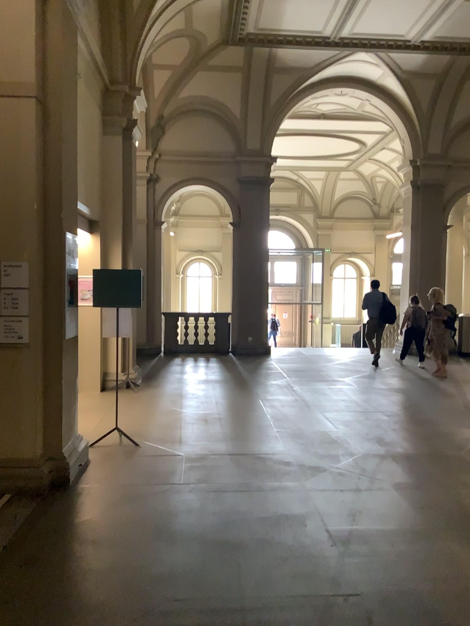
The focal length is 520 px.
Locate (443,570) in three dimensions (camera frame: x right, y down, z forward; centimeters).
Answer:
(122, 154, 304)

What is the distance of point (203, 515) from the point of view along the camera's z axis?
369cm

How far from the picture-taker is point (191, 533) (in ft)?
11.3

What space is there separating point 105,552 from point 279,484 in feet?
5.29

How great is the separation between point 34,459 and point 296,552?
7.49 ft

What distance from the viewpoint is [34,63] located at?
161 inches

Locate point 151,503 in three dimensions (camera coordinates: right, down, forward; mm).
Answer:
(-612, 1472, 3871)

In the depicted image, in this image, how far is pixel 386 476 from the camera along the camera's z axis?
14.6ft

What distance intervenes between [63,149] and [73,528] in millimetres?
2921

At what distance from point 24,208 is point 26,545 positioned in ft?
8.02

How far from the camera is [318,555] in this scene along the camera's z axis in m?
3.19

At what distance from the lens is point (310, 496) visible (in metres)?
4.06

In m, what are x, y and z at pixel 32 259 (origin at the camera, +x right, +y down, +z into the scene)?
(-1.61, -0.37, 4.14)

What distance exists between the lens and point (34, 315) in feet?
13.7

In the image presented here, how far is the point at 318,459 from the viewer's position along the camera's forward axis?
4.82m

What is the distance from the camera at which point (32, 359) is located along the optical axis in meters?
4.18
